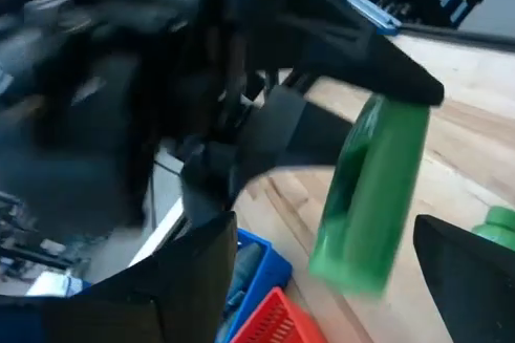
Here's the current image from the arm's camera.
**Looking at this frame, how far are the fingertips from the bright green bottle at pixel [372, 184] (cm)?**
2.4 cm

